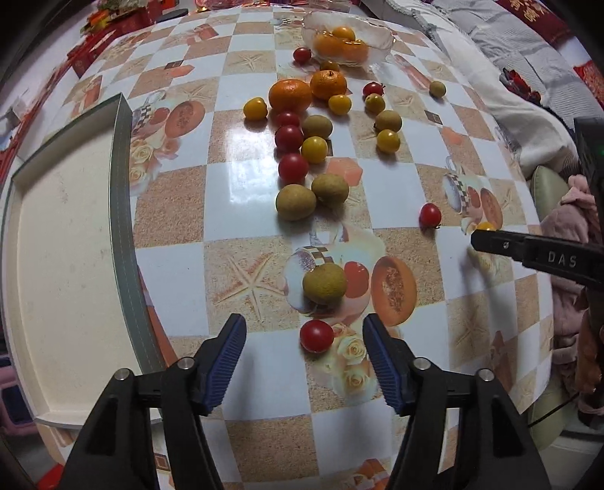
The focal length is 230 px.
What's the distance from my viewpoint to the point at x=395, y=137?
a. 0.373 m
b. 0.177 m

b. 0.177 m

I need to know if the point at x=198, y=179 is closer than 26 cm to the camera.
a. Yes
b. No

a. Yes

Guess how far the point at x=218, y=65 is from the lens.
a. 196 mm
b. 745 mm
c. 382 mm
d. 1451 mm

a. 196 mm

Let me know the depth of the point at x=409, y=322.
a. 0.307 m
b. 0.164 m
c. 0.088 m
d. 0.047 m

b. 0.164 m

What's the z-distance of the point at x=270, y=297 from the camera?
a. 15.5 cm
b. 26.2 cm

a. 15.5 cm

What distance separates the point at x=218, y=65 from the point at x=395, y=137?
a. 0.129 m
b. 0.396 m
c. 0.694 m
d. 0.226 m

d. 0.226 m

